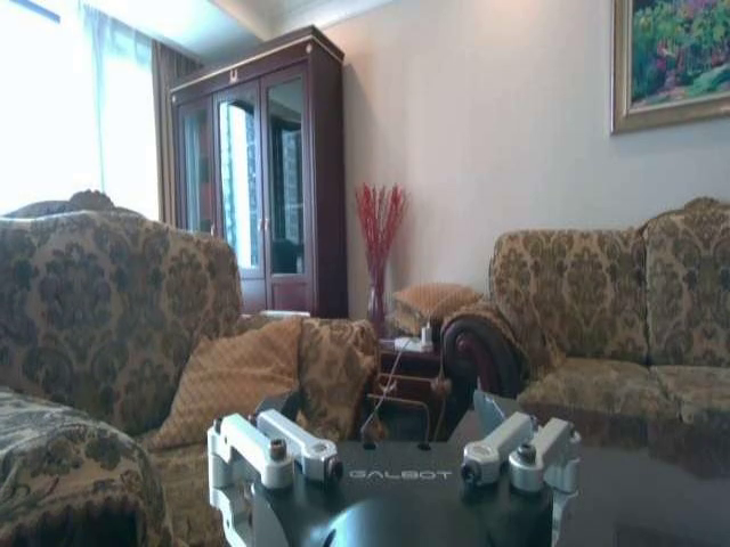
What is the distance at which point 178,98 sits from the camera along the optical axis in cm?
324.0

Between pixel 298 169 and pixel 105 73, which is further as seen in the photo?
pixel 105 73

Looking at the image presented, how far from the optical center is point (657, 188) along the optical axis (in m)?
2.053

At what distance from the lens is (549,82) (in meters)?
2.295

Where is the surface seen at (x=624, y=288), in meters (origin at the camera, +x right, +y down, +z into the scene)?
(1.297, 0.050, 1.866)

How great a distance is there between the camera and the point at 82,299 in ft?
3.615

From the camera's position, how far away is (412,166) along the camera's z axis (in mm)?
2734

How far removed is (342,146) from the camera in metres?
2.955

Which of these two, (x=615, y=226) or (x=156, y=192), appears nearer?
(x=615, y=226)

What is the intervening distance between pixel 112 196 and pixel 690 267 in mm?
3816

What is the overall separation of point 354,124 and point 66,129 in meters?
2.242

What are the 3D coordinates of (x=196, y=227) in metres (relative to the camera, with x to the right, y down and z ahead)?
(-1.497, -0.316, 3.218)

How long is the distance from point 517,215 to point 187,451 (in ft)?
6.935

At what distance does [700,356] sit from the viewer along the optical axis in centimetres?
167.6

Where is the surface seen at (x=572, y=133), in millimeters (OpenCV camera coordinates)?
(1237, -648, 2246)

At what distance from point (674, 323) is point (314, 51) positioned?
2.446 m

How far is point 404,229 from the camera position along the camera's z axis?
277.1 cm

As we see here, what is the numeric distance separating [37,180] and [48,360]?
2.435 m

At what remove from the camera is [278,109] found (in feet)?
9.052

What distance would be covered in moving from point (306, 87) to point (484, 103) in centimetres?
123.1

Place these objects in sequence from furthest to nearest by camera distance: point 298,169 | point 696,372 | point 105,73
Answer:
1. point 105,73
2. point 298,169
3. point 696,372

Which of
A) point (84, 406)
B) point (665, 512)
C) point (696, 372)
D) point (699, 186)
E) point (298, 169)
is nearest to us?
point (665, 512)

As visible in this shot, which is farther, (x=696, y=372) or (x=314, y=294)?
(x=314, y=294)
